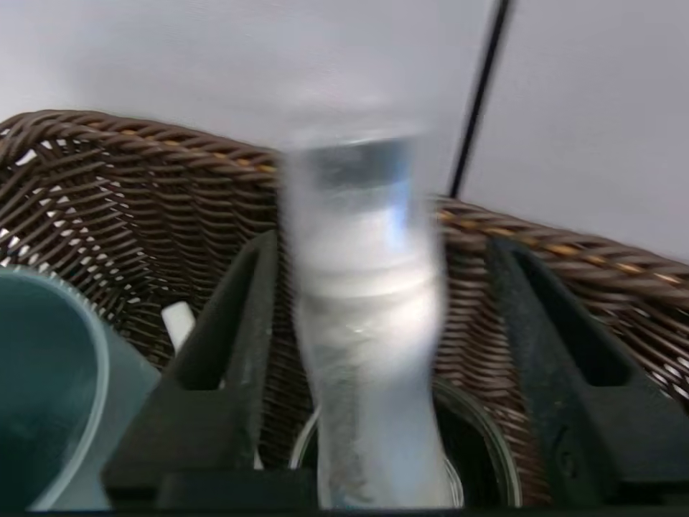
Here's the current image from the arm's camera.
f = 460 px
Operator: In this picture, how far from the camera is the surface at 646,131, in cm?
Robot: roughly 14.5 cm
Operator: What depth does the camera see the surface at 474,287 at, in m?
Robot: roughly 0.185 m
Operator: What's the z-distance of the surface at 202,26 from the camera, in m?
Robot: roughly 0.169 m
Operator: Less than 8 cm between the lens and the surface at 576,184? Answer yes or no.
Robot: no
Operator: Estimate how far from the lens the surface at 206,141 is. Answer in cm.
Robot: roughly 18.6 cm
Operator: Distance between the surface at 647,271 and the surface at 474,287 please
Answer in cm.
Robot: roughly 5.9 cm
